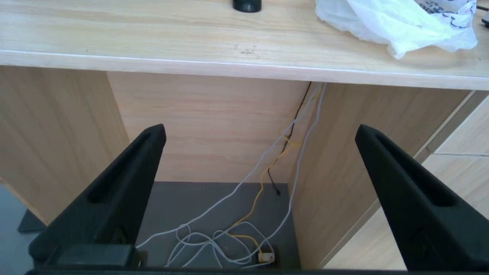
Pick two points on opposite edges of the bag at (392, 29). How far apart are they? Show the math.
Actual size ≈ 20.3 cm
Edge pixels: (339, 29), (472, 29)
Size in pixels = 472 - 339 = 133 px
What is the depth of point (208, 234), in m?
1.13
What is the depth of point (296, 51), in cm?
34.2
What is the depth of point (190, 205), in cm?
121.4
